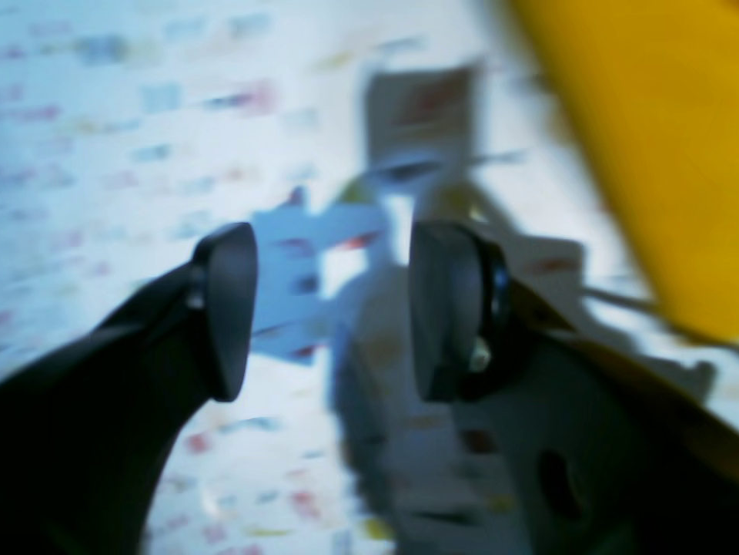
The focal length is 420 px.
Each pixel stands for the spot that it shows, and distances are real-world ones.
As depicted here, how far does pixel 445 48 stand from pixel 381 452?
146 mm

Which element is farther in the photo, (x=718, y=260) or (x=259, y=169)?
(x=259, y=169)

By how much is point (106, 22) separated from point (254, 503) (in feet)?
0.778

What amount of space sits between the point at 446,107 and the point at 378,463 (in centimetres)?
13.4

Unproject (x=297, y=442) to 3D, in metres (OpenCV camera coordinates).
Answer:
(-0.032, 0.074, 0.184)

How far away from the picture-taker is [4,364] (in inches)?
11.27

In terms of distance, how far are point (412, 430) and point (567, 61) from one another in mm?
130

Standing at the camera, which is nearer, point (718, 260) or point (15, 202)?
point (718, 260)

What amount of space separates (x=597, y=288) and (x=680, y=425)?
0.075 m

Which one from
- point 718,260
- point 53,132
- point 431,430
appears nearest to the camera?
point 718,260

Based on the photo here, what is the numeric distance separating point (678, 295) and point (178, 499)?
25.2 cm

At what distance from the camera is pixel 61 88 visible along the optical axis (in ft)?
0.665

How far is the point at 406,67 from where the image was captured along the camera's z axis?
136 millimetres

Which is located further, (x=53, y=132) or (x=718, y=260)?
(x=53, y=132)

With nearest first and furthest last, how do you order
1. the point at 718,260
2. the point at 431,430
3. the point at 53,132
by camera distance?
the point at 718,260 → the point at 431,430 → the point at 53,132

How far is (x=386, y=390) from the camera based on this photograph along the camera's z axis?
160mm

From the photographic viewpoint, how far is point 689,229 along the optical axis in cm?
11.4

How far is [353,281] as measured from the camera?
0.518 ft

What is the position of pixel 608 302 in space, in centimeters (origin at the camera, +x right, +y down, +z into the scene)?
(6.9, 0.7, 12.4)

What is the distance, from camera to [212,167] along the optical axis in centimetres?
17.5

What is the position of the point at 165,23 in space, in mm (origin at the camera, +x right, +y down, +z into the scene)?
(-85, -106, 170)

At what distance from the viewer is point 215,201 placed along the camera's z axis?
0.583ft

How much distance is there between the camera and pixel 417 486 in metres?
0.162
